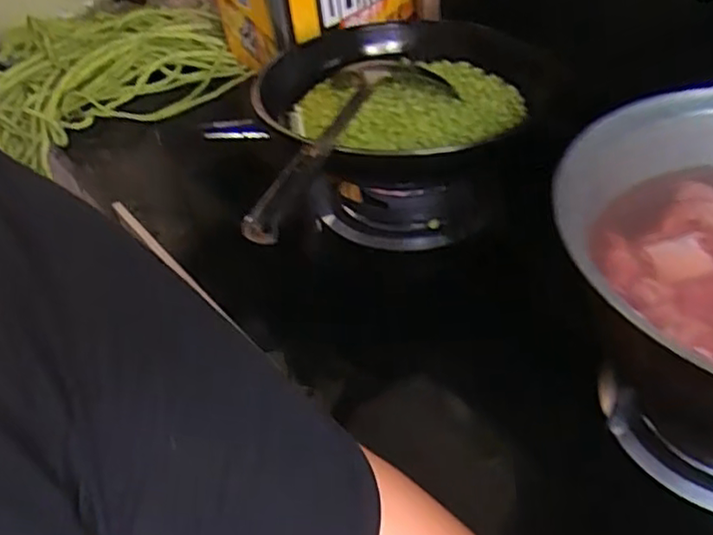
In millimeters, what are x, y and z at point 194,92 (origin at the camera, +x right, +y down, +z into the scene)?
(-248, -270, 1082)

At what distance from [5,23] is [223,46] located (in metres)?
0.40

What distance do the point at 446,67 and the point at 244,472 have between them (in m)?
0.66

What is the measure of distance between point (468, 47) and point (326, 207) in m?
0.27

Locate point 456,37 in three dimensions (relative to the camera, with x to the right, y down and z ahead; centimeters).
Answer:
(12.2, -27.6, 81.8)

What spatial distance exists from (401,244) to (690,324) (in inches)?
14.66

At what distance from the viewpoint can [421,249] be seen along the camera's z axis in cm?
76.5

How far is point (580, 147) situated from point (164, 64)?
848 mm

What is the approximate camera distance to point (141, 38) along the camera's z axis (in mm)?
1186

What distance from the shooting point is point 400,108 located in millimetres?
758

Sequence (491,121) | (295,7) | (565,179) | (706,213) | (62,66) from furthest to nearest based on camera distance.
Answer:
(295,7) → (62,66) → (491,121) → (706,213) → (565,179)

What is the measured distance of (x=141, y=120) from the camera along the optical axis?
1.09 meters

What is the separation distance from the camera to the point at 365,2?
112.6 centimetres

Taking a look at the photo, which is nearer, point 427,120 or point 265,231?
point 265,231

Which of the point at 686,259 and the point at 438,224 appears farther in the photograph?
the point at 438,224

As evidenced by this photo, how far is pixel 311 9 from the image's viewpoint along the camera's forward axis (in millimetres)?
1170

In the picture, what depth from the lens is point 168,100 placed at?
111.8cm

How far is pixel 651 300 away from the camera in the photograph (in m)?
0.46

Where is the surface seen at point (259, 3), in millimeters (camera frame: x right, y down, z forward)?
(-140, -388, 1034)

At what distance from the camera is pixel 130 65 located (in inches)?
45.87

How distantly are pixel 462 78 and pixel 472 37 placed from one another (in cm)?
7.6

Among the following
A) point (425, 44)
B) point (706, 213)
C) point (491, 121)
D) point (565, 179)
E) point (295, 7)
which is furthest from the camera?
point (295, 7)

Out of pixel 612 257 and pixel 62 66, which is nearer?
pixel 612 257
